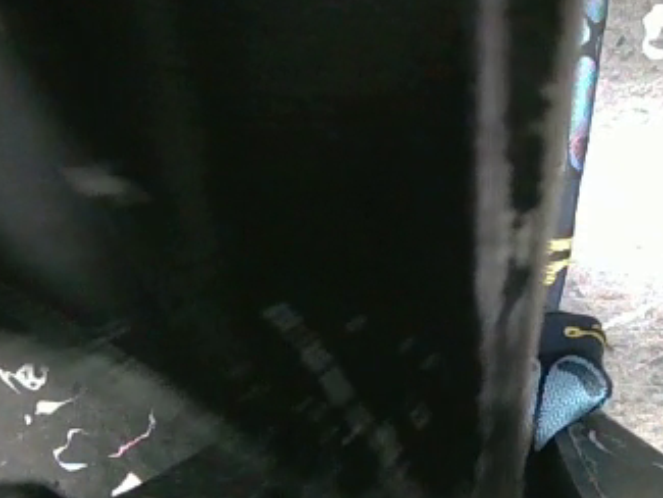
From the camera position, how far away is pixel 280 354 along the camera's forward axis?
0.192 feet

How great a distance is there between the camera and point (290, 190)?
0.05m

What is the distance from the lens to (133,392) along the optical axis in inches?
6.40

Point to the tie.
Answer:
(572,396)

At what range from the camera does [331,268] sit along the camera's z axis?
0.173ft

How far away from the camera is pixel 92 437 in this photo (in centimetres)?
16.4

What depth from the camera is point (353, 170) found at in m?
0.05

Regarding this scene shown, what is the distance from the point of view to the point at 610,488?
7.9cm
